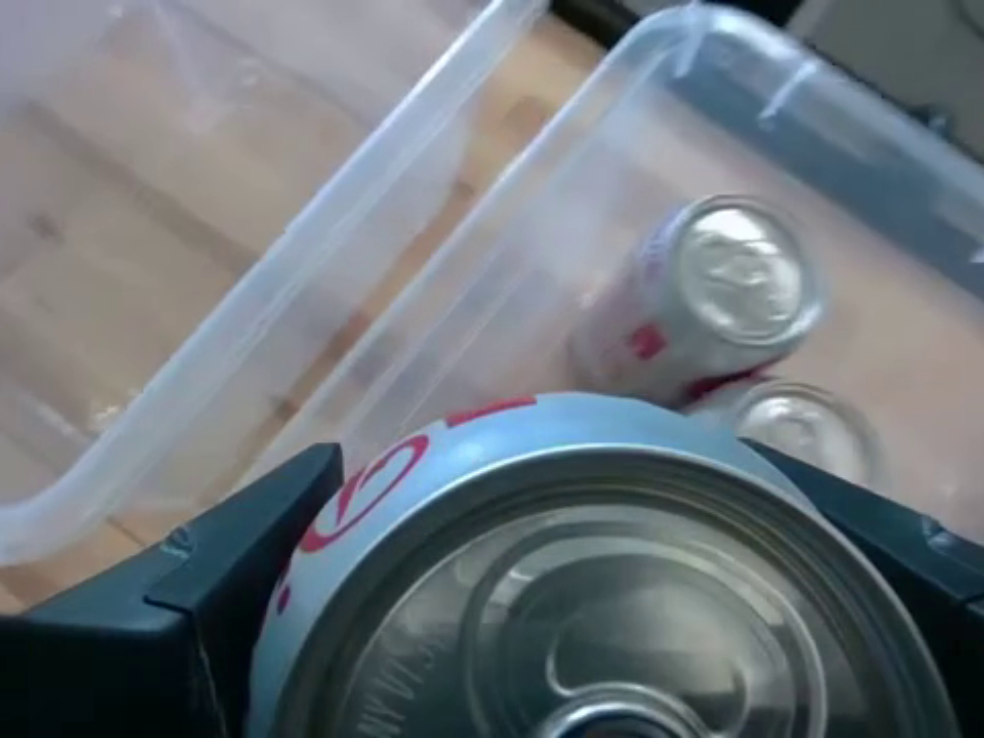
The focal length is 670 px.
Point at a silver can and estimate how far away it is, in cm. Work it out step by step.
Pixel: (782, 413)
Endpoints: (721, 388), (882, 454)
Size in the image = √((882 − 721)² + (454 − 388)²) = 174 px
Physical size ≈ 5.6 cm
Depth = focal length × physical size / size in the image = 670 × 5.6 / 174 = 21.6 cm
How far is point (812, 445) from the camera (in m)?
0.212
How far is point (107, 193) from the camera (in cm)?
33.4
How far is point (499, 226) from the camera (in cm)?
35.5
